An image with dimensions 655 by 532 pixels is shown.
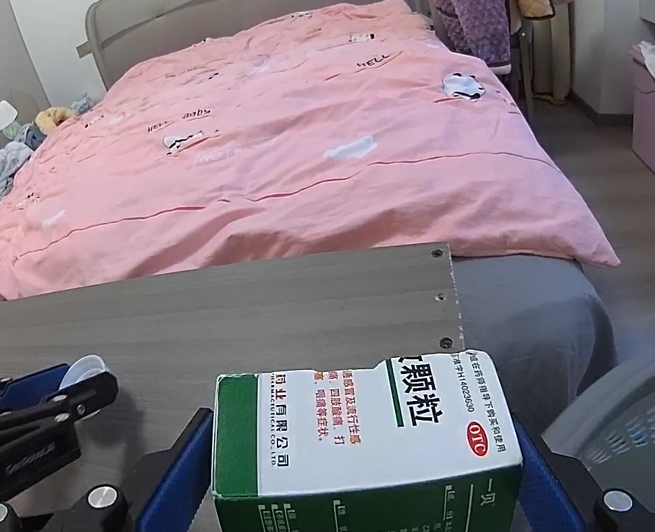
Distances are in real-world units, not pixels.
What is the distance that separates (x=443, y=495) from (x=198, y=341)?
19.7 cm

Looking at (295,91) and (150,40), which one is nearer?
(295,91)

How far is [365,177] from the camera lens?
50.4 cm

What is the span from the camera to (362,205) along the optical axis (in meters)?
0.461

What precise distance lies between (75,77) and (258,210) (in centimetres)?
272.2

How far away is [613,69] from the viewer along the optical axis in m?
1.368

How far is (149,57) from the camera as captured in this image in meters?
2.003

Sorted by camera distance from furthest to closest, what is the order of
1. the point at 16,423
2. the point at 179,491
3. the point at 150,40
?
the point at 150,40 > the point at 16,423 > the point at 179,491

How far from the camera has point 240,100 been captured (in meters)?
0.942

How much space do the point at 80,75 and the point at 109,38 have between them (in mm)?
499

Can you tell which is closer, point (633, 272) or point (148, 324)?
point (148, 324)

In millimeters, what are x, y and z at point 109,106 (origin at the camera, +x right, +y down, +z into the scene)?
(-1019, -759, 1643)

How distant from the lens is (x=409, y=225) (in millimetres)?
432

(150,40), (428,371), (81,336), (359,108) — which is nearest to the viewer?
(428,371)

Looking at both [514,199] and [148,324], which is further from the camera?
[514,199]

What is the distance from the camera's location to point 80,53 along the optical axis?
214.7 centimetres

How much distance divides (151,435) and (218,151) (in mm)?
591

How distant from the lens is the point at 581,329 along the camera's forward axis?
378mm

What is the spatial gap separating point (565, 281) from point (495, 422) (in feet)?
1.174

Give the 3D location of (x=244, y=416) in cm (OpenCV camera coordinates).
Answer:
(-2.2, 3.8, 10.0)

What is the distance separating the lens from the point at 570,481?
71 mm

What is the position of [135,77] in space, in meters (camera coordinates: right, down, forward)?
(-1.018, -1.006, 1.857)

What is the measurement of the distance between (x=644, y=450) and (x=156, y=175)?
76.9 cm
